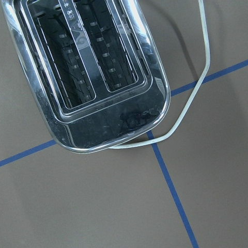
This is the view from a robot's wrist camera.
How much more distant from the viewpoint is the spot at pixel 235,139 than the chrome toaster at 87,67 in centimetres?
16.2 centimetres
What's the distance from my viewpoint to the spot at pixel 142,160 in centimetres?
45.2 centimetres
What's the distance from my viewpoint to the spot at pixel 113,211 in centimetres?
45.4 centimetres
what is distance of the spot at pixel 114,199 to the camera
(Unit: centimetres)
45.4 centimetres
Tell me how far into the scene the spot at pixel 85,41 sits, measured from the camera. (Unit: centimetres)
27.8 centimetres
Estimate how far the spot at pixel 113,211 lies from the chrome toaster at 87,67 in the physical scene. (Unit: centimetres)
29.2 centimetres
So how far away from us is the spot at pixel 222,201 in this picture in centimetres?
43.8 centimetres
